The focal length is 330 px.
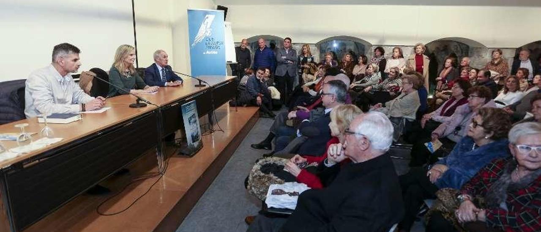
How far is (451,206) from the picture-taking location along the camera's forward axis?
1.85 m

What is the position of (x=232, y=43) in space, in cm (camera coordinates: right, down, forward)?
(-85, -161, 739)

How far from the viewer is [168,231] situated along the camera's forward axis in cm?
224

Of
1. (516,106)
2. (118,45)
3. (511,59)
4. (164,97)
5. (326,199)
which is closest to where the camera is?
(326,199)

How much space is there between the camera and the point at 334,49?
8.05 m

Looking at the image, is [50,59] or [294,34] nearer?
[50,59]

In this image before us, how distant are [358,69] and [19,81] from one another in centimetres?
538

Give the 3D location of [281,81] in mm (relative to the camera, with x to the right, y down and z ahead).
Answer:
(225, -710, 6953)

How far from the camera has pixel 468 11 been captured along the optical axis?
720 centimetres

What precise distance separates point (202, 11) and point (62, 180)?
15.9 ft

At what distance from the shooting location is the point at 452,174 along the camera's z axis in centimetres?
213

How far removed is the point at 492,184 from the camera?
1.80 m

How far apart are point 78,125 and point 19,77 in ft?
5.78

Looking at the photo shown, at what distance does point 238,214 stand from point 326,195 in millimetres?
1343

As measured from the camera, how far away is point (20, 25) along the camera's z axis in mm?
3209

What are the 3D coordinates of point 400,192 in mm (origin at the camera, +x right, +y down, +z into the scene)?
(531, 310, 1355)

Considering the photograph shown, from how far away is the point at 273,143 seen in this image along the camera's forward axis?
4.16 m

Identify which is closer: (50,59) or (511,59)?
(50,59)

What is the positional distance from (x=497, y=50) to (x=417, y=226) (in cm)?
583

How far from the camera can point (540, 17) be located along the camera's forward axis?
23.3ft

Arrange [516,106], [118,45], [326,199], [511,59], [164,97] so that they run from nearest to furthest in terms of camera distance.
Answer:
1. [326,199]
2. [164,97]
3. [516,106]
4. [118,45]
5. [511,59]

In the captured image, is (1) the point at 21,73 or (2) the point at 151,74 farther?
(2) the point at 151,74

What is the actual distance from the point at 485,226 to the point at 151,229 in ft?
6.05
